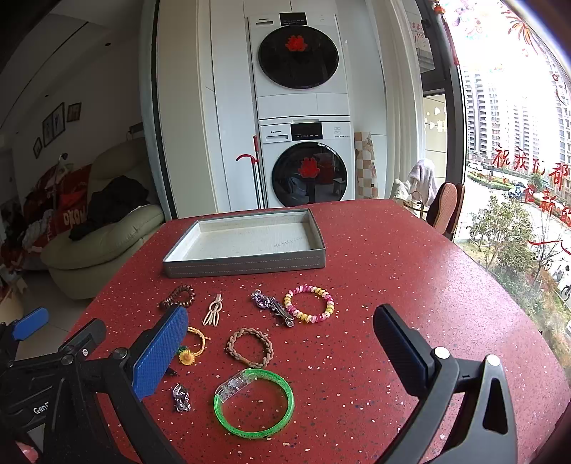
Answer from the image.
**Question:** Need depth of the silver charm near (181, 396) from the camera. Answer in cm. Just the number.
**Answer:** 16.9

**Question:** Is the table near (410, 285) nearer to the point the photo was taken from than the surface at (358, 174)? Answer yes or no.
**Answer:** yes

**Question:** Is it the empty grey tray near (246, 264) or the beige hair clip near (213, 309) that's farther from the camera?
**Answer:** empty grey tray

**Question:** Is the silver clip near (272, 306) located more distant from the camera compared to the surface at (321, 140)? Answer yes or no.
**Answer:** no

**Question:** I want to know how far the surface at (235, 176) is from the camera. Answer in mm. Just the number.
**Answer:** 1420

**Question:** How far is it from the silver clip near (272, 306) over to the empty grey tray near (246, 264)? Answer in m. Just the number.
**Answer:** 0.097

